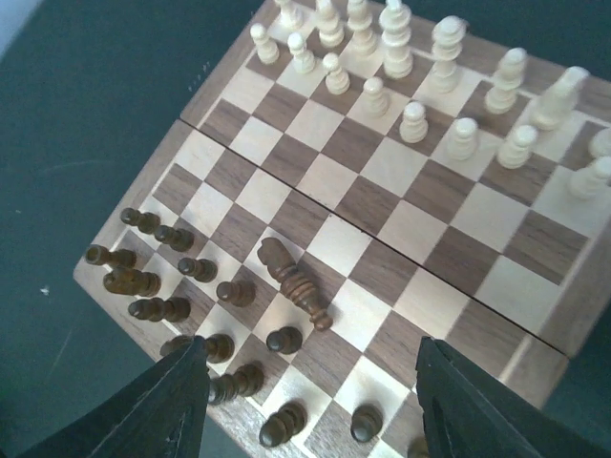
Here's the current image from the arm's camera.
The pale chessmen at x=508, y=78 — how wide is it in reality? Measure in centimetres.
About 1.4 cm across.
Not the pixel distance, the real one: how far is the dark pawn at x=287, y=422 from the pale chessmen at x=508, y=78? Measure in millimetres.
Somewhere around 207 mm.
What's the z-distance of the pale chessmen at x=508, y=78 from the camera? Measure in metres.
Its depth is about 0.191 m.
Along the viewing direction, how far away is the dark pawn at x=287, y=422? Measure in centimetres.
18.4 cm, roughly.
